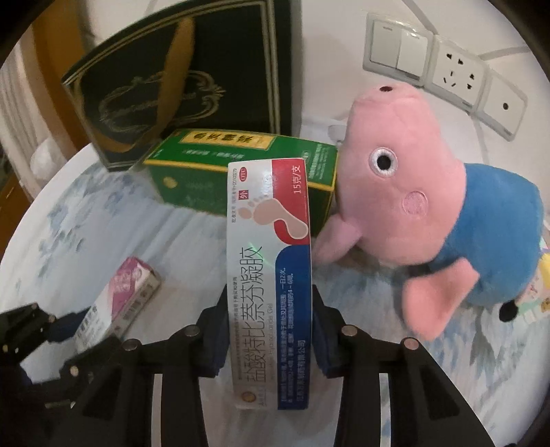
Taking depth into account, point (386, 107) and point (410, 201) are 5 cm apart.
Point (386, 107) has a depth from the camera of 8 cm.
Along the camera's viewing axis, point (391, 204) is 10 cm out.
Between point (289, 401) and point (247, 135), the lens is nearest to point (289, 401).
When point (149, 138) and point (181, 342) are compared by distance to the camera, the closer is point (181, 342).
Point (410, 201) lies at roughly 9 cm from the camera.
